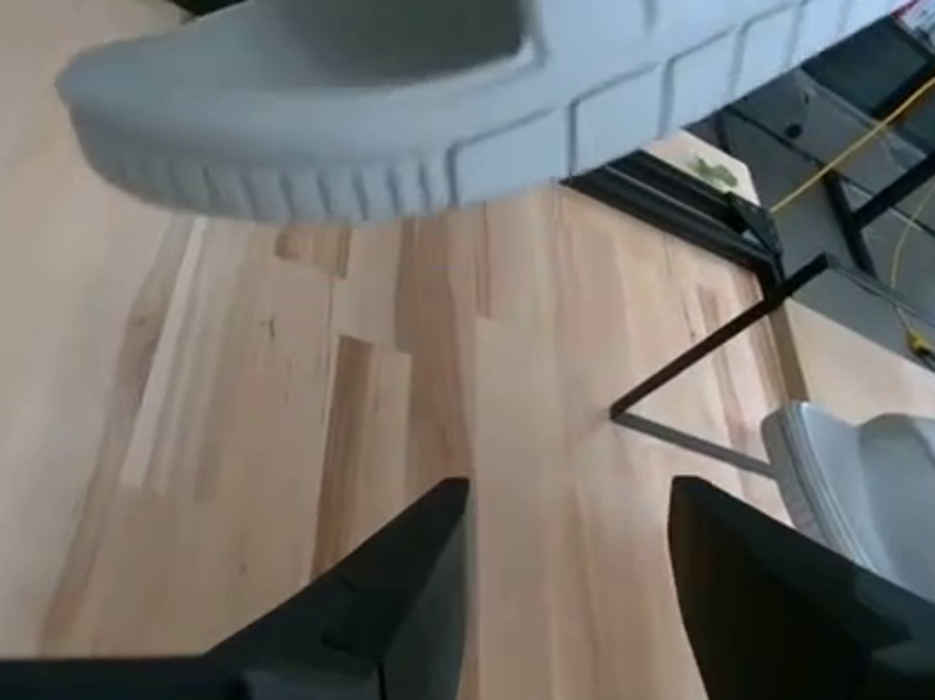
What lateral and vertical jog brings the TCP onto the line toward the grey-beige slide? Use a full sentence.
The alignment correction needed for the grey-beige slide in the gripper's frame is 3 centimeters to the left and 6 centimeters up.
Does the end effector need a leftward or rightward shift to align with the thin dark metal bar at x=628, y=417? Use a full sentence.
To grasp the thin dark metal bar at x=628, y=417, the jaws have to slide right.
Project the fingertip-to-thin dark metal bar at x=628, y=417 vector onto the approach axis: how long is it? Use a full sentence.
The gripper's remaining advance to be level with the thin dark metal bar at x=628, y=417 is 37 centimeters.
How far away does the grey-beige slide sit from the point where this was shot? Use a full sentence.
From where the picture was taken, the grey-beige slide is about 10 centimeters away.
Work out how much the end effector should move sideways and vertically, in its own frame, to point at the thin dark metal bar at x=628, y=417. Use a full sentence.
In the end effector's frame, pointing the fingers straight at the thin dark metal bar at x=628, y=417 calls for a shift of 7 centimeters to the right and 15 centimeters down.
